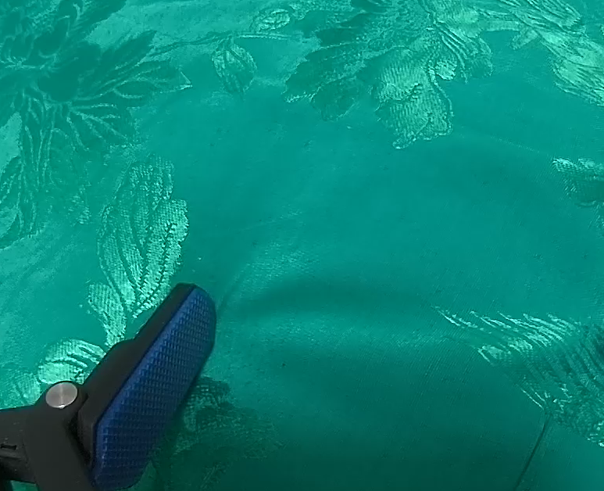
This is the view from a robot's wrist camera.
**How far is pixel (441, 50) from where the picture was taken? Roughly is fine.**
Around 14 centimeters

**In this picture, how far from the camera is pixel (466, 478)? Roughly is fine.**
Around 9 centimeters

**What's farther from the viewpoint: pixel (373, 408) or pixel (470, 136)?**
Pixel (470, 136)

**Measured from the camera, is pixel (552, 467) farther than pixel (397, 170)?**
No

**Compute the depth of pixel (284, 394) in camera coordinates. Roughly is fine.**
Around 10 centimeters

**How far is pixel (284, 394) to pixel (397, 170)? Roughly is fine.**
Around 6 centimeters

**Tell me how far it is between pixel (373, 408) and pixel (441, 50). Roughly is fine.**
Around 11 centimeters

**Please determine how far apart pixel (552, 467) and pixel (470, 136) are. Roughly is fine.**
Around 9 centimeters

